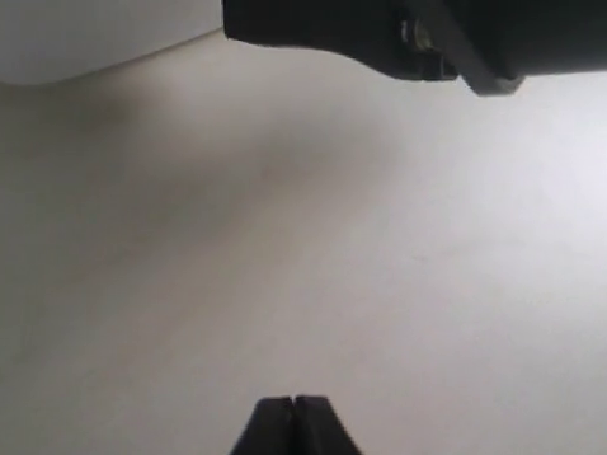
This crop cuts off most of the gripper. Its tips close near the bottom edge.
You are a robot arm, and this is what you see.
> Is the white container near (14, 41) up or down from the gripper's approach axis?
Move the gripper up.
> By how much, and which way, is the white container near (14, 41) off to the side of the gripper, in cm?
Looks like 9 centimetres left.
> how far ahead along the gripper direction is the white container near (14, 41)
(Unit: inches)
4 inches from the fingertips.
